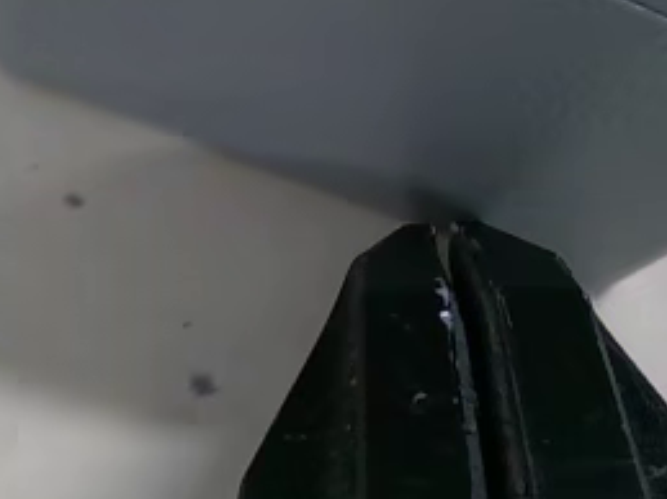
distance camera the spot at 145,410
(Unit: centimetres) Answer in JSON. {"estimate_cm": 9.0}
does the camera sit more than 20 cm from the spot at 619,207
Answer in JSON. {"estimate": false}
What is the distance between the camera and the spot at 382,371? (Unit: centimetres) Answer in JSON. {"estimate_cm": 6.9}
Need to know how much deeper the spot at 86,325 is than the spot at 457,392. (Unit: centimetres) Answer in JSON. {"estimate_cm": 2.4}
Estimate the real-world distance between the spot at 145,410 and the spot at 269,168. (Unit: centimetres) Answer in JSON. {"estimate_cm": 2.6}
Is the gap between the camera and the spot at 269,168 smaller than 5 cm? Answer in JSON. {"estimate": false}
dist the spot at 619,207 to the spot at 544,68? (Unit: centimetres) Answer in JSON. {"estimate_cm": 1.9}
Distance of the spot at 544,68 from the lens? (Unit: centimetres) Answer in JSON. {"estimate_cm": 7.5}
